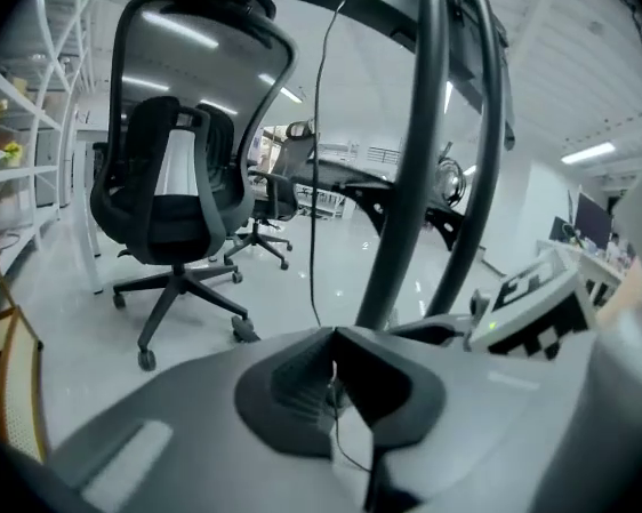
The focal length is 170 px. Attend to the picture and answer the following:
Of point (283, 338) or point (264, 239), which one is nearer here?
point (283, 338)

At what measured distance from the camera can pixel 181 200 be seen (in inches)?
13.30

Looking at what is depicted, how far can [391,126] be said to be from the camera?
3.115 m

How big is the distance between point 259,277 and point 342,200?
3573 mm

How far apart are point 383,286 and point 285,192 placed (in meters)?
1.075

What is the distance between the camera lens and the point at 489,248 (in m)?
2.932

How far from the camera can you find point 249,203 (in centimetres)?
52.2

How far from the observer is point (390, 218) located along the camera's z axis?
8.24 inches

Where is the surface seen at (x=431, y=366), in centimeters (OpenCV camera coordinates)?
(3.9, 4.1, 5.1)

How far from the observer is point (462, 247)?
0.938 feet

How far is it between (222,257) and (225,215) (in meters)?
0.800

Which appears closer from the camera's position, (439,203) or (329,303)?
(439,203)

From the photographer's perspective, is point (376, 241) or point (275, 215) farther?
point (376, 241)

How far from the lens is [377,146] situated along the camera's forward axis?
336.4 cm

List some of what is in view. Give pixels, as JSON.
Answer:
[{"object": "cable", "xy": [336, 419]}]

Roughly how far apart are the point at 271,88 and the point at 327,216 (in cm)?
359.1

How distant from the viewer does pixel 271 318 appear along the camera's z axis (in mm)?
763

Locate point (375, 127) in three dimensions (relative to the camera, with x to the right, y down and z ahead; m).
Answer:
(1.227, -2.948, 3.208)
